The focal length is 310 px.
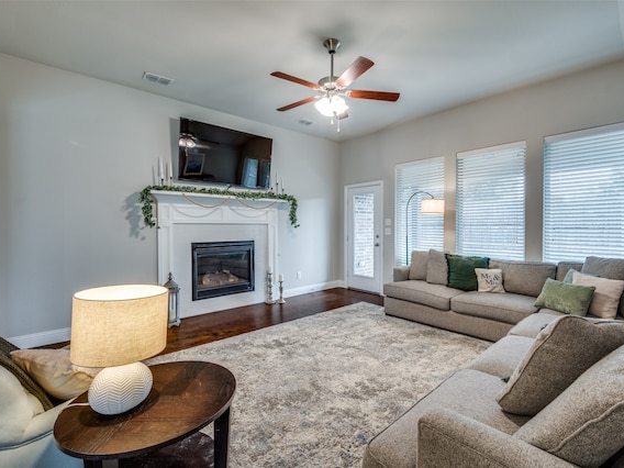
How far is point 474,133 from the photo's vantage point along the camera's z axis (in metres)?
4.40

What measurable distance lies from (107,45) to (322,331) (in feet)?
12.2

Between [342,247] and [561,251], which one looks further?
[342,247]

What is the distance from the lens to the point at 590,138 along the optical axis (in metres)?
3.46

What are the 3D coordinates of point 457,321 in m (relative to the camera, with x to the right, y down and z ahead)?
(1.69, 1.02, 3.55)

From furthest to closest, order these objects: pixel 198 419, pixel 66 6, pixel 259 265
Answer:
pixel 259 265 > pixel 66 6 > pixel 198 419

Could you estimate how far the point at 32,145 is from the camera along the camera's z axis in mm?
3350

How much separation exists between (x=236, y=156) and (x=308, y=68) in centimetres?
187

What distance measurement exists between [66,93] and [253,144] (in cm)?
231

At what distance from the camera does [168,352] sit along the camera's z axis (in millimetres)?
3151

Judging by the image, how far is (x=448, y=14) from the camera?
2.49 m

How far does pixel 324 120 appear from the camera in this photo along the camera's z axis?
5.08 meters

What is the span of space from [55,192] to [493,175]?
17.9 ft

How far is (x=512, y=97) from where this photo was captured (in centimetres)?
403

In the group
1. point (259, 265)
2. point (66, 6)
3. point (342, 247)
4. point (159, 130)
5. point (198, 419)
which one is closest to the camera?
point (198, 419)

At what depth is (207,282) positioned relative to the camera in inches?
184

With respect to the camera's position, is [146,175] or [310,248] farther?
[310,248]

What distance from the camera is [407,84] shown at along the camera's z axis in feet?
12.3

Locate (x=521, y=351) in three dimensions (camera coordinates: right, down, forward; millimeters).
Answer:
(1359, 761, 1974)

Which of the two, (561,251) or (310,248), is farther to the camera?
(310,248)

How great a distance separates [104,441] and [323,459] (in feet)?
3.69

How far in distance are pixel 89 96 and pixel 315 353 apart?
12.8ft

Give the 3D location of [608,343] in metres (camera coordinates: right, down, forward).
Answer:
(1.01, 0.37, 1.04)
